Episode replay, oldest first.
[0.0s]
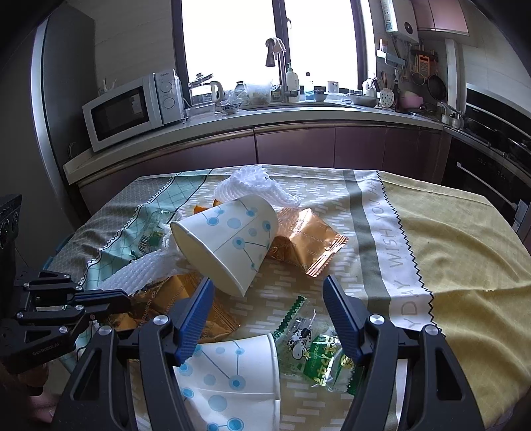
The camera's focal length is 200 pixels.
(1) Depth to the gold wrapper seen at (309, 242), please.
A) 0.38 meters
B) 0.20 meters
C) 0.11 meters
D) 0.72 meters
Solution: B
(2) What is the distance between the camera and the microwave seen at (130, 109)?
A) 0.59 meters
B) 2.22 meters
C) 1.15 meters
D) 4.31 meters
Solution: A
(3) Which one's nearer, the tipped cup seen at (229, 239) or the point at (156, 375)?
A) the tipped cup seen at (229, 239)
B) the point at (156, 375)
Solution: B
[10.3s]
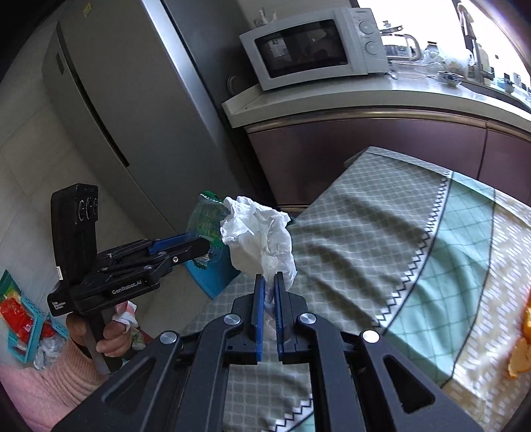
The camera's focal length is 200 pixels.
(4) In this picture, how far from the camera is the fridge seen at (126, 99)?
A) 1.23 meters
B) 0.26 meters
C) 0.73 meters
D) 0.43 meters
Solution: D
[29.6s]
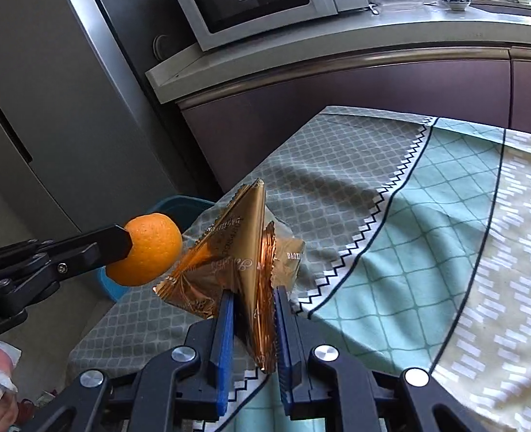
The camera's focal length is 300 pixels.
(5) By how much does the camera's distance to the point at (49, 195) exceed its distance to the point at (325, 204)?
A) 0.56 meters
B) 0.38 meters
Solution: A
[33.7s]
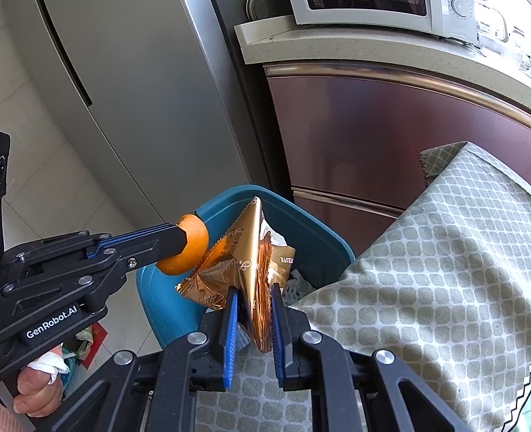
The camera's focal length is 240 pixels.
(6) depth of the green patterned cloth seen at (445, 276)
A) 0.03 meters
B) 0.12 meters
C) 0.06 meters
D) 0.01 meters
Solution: B
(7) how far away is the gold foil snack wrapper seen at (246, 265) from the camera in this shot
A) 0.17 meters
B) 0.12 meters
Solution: B
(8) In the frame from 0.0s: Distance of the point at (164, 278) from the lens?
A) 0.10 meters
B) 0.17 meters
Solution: B
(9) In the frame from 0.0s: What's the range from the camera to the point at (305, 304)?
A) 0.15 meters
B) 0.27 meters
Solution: A
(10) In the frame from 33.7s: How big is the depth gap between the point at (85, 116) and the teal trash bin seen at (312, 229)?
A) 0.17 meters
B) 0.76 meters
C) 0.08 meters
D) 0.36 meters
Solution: D
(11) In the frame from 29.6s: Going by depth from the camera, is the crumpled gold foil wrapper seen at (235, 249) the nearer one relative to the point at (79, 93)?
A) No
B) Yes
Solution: B
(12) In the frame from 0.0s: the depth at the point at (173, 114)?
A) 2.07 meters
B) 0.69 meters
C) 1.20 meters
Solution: B
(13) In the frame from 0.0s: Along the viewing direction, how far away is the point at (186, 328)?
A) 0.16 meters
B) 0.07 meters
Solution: B
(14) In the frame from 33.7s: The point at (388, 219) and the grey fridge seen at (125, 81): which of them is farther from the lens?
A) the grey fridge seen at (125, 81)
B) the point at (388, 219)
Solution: B
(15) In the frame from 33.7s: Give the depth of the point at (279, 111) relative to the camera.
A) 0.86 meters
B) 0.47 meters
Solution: B
